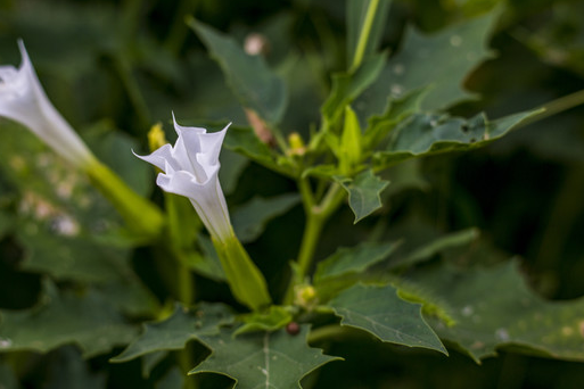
<question>At what distance from the camera does the surface at (x=461, y=129) appear in millimetres? No need to be exact. Leave out the unit.</question>
<answer>361</answer>
<question>How far is the green stem at pixel (x=312, y=230) from me, looking through this camera in millimetres? No need to be exact. Leave out the unit.</question>
<answer>402</answer>
<question>which is nearer, the surface at (x=115, y=149) or the green sepal at pixel (x=243, y=273)</question>
<answer>green sepal at pixel (x=243, y=273)</answer>
<question>hey which is further back, the surface at (x=327, y=240) or the white flower in background at pixel (x=30, y=108)</question>
<answer>surface at (x=327, y=240)</answer>
